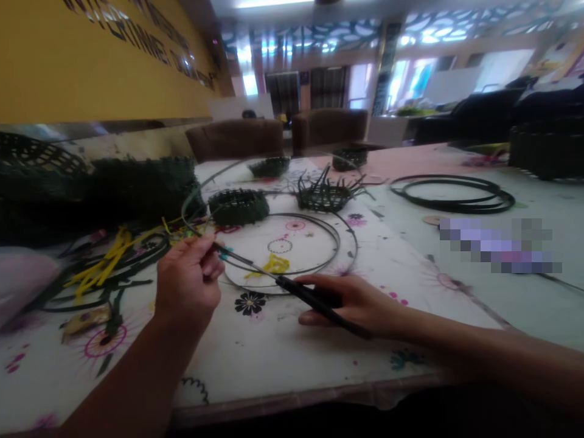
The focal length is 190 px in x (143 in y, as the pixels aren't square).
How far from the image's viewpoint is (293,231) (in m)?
0.48

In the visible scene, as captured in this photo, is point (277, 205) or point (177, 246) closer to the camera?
point (177, 246)

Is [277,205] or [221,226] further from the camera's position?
[277,205]

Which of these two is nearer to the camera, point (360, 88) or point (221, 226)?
point (221, 226)

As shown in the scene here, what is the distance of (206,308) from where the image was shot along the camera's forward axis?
7.66 inches

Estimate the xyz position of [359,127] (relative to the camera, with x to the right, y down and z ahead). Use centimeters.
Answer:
(55.3, -100.9, 163.6)

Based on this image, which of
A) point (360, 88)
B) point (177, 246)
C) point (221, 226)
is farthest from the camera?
point (360, 88)

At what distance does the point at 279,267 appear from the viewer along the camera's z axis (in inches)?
14.20

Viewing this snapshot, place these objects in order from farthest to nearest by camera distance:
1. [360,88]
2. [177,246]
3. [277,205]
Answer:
1. [360,88]
2. [277,205]
3. [177,246]

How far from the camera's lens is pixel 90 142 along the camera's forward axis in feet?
2.48

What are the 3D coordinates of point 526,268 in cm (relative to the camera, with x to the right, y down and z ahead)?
(41.9, 11.8, 35.6)

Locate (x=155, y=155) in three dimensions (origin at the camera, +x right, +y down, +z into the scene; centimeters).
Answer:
(-91.1, -55.9, 122.4)

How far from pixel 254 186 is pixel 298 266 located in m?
0.55

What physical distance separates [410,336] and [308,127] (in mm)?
1775

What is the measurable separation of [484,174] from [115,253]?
1.19 meters

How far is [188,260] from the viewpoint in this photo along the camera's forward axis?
0.20 meters

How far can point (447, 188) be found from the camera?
636mm

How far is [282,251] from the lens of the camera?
0.41 meters

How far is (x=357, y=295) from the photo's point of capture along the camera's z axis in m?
0.21

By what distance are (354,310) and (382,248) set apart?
0.768 feet

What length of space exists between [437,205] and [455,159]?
0.54m

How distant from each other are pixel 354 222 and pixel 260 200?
256mm

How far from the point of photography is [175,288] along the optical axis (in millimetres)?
179
